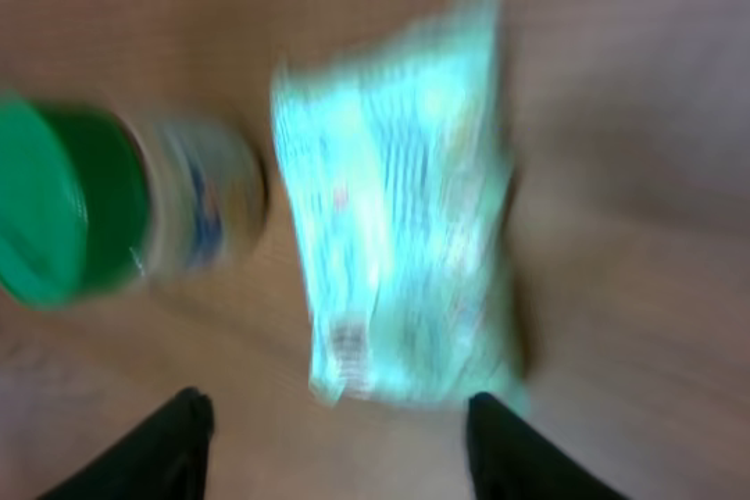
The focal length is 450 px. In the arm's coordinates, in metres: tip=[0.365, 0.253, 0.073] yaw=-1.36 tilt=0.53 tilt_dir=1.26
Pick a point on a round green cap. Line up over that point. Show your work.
Round green cap: pixel (54, 179)
Going straight down, the gripper lands at: (432, 326)
Offset right in the image ≈ -0.091 m
Offset up in the image ≈ 0.048 m
Image right, in the arm's axes = (cos(yaw), sin(yaw)) = (cos(-1.36), sin(-1.36)) = (0.209, -0.978)
Image up, in the arm's axes = (-sin(yaw), cos(yaw)) = (0.978, 0.209)
Move = offset right * image right + offset up * image up = -0.091 * (0.209, -0.978) + 0.048 * (0.978, 0.209) = (0.028, 0.099) m
Goal = tip + move = (0.365, 0.253) + (0.028, 0.099) = (0.393, 0.352) m
Distance to move = sqrt(0.028^2 + 0.099^2) = 0.103 m
Lined up before the move (within 0.02 m)? 0.103 >= 0.02, so no
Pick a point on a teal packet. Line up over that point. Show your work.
Teal packet: pixel (395, 165)
Going straight down, the gripper lands at: (432, 326)
Offset right in the image ≈ -0.013 m
Offset up in the image ≈ 0.052 m
Image right, in the arm's axes = (cos(yaw), sin(yaw)) = (cos(-1.36), sin(-1.36)) = (0.209, -0.978)
Image up, in the arm's axes = (-sin(yaw), cos(yaw)) = (0.978, 0.209)
Move = offset right * image right + offset up * image up = -0.013 * (0.209, -0.978) + 0.052 * (0.978, 0.209) = (0.048, 0.024) m
Goal = tip + move = (0.365, 0.253) + (0.048, 0.024) = (0.413, 0.277) m
Distance to move = sqrt(0.048^2 + 0.024^2) = 0.054 m
Lined up before the move (within 0.02 m)? 0.054 >= 0.02, so no
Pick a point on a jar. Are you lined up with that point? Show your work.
Jar: pixel (117, 200)
Going straight down, the gripper lands at: (432, 326)
Offset right in the image ≈ -0.078 m
Offset up in the image ≈ 0.041 m
Image right, in the arm's axes = (cos(yaw), sin(yaw)) = (cos(-1.36), sin(-1.36)) = (0.209, -0.978)
Image up, in the arm's axes = (-sin(yaw), cos(yaw)) = (0.978, 0.209)
Move = offset right * image right + offset up * image up = -0.078 * (0.209, -0.978) + 0.041 * (0.978, 0.209) = (0.024, 0.085) m
Goal = tip + move = (0.365, 0.253) + (0.024, 0.085) = (0.389, 0.338) m
Distance to move = sqrt(0.024^2 + 0.085^2) = 0.088 m
Lined up (within 0.02 m)? 0.088 >= 0.02, so no
